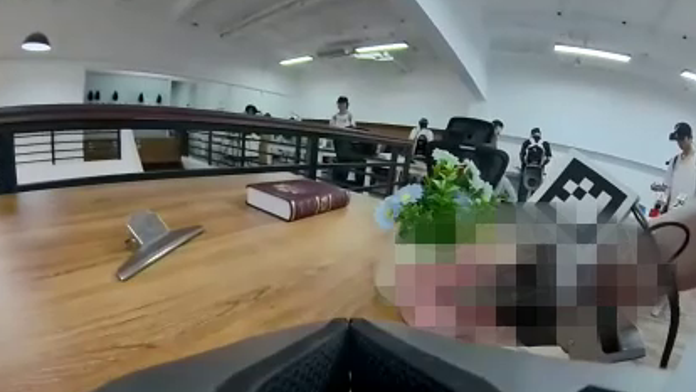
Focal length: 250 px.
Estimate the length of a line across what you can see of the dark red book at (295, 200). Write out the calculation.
Real span: about 24.9 cm
Edges: (248, 204), (348, 196)
Apparent span = sqrt((348 - 248)^2 + (204 - 196)^2) = 100 px
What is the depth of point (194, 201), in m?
0.542
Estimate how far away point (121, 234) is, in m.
0.329
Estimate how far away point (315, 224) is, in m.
0.518
